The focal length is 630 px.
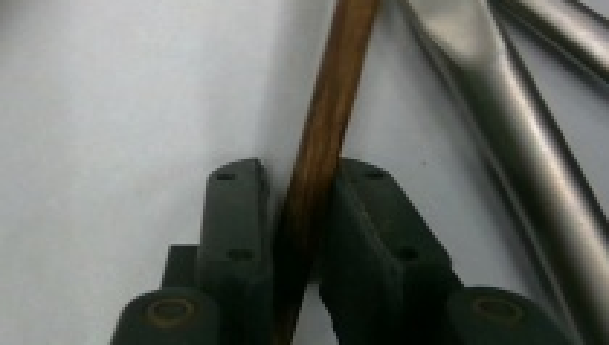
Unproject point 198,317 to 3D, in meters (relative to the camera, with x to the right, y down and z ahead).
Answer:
(-0.011, 0.015, 0.064)

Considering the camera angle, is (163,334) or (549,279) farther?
(549,279)

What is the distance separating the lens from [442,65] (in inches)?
4.06

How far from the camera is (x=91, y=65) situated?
4.08 inches

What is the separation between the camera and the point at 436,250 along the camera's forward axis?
0.075m

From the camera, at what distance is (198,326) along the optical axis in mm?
63

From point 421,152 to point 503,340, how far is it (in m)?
0.050

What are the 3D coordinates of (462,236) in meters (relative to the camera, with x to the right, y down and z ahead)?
(0.027, 0.011, 0.112)

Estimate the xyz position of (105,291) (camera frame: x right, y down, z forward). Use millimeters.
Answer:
(-35, 21, 108)

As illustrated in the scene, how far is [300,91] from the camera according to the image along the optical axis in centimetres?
10.7

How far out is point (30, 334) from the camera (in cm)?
10.8

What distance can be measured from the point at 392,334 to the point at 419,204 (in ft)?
0.137

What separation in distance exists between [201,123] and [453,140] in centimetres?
4.3

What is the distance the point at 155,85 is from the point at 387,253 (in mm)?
53

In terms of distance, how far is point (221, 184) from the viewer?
0.290 feet

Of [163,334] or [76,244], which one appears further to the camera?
[76,244]

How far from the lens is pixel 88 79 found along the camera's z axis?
104mm

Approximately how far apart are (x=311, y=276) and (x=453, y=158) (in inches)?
1.31

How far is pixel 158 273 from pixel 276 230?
2.6 cm

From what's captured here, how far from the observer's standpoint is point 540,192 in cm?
10.6
